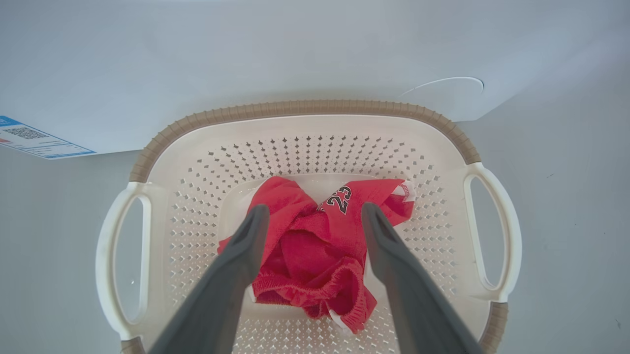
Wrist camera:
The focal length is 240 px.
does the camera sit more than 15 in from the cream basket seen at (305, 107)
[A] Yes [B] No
B

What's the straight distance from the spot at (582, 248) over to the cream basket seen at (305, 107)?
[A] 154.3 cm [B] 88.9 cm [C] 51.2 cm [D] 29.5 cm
C

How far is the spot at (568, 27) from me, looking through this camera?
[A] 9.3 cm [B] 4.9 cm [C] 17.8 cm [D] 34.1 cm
C

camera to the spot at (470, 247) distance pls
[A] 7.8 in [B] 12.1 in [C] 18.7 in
A

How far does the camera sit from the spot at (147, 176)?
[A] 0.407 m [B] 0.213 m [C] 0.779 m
B

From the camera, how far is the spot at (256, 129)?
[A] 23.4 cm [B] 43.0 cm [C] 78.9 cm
A

